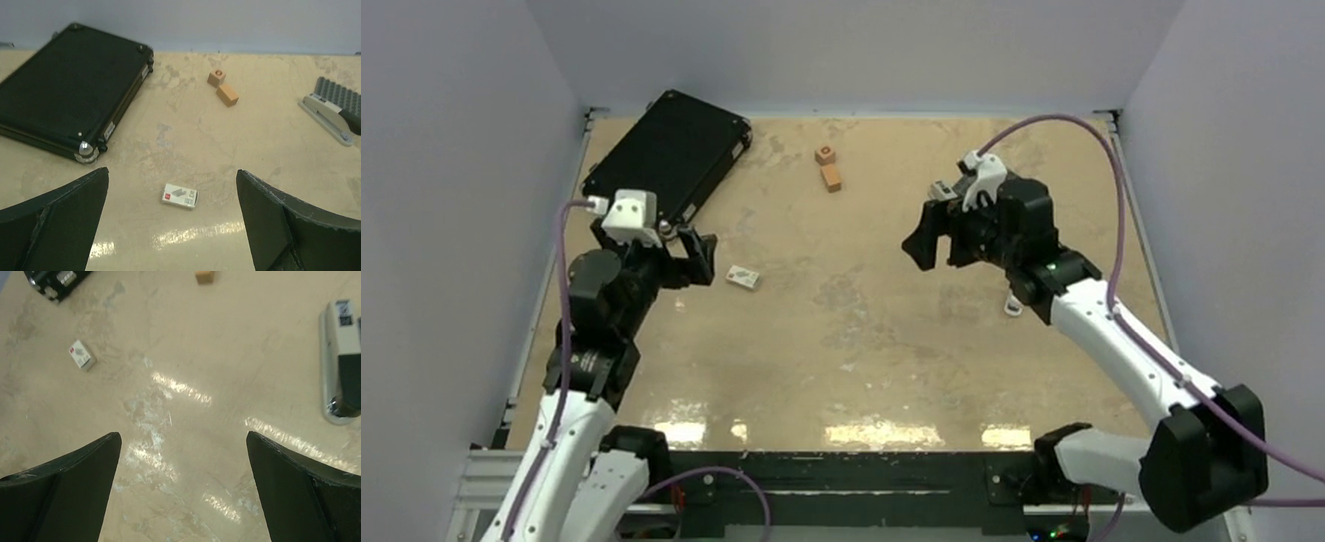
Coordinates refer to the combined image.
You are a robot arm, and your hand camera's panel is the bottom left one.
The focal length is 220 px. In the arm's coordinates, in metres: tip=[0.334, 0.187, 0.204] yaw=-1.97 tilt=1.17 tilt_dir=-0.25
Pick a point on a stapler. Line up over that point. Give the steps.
Stapler: at (342, 361)
Going straight down, the gripper lands at: (224, 454)
Error right in the image ~ 0.141 m
Error up in the image ~ 0.092 m
Image right, in the arm's axes = (cos(yaw), sin(yaw)) = (cos(-1.97), sin(-1.97)) = (-0.389, -0.921)
Image up, in the arm's axes = (-sin(yaw), cos(yaw)) = (0.921, -0.389)
Move = error right * image right + error up * image up = 0.141 * (-0.389, -0.921) + 0.092 * (0.921, -0.389) = (0.030, -0.166) m
Target = tip + move = (0.334, 0.187) + (0.030, -0.166) = (0.364, 0.021) m
Distance to move = sqrt(0.030**2 + (-0.166)**2) = 0.169 m
Lined up to begin with (within 0.02 m)? 0.169 >= 0.02, so no
